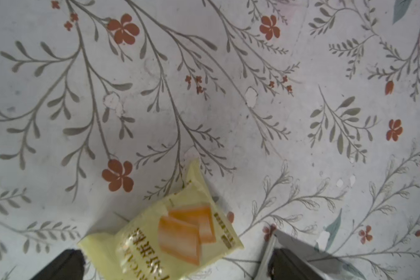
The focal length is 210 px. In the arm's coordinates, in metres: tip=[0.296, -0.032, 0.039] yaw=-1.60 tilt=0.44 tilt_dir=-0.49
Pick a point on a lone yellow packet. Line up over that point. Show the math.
Lone yellow packet: at (166, 245)
Spot straight below the gripper: (177, 243)
Error right in the image ≈ -0.006 m
Error up in the image ≈ 0.000 m
Image right, in the arm's axes = (cos(yaw), sin(yaw)) = (cos(-1.60), sin(-1.60)) = (-0.029, -1.000)
Image up, in the arm's axes = (-sin(yaw), cos(yaw)) = (1.000, -0.029)
Move = error right × image right + error up × image up = -0.006 × (-0.029, -1.000) + 0.000 × (1.000, -0.029) = (0.000, 0.006) m
Goal = tip + move = (0.296, -0.032) + (0.000, 0.006) = (0.296, -0.026) m
Length of the move = √(0.000² + 0.006²) = 0.006 m
Lined up already (within 0.02 m)? 0.006 < 0.02, so yes
